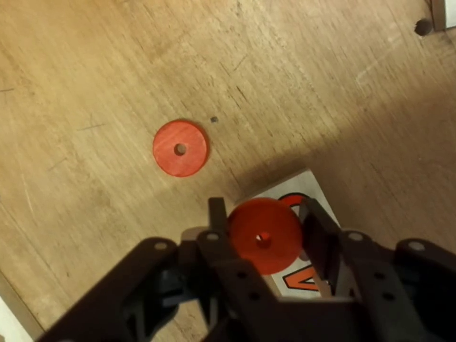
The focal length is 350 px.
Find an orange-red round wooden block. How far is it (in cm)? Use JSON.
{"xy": [268, 220], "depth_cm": 15.8}
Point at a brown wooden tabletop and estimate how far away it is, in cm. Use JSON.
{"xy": [85, 71], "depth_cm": 23.2}
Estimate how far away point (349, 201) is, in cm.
22.6
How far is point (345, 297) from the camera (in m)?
0.104
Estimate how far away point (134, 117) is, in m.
0.233
